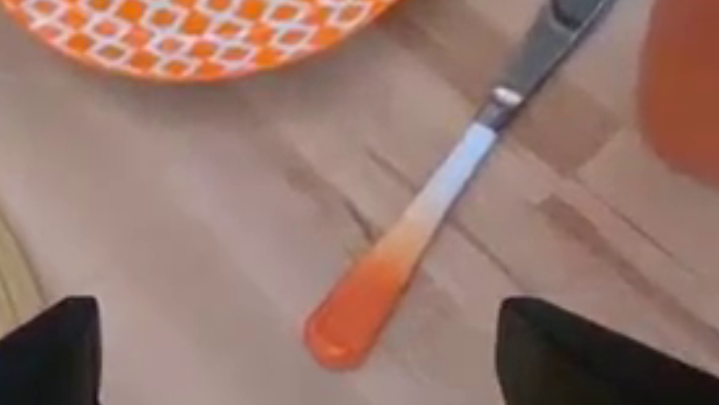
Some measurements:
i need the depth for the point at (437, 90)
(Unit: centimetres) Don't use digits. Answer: Thirty-two centimetres
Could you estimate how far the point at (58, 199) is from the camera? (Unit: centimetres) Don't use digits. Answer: Thirty-one centimetres
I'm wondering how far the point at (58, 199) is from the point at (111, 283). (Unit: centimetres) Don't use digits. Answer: Four centimetres
